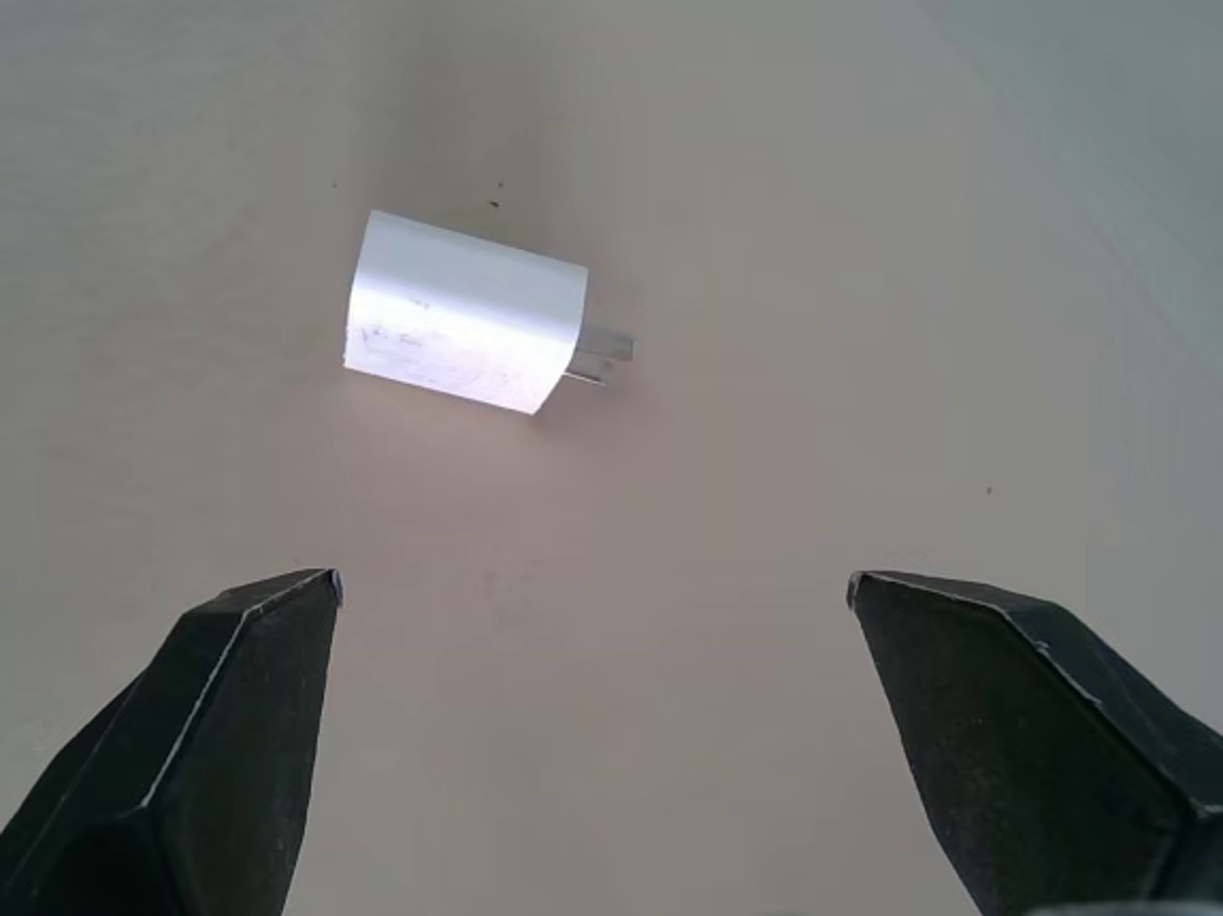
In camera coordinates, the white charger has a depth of 17.1 centimetres.
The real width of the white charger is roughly 3.4 centimetres.
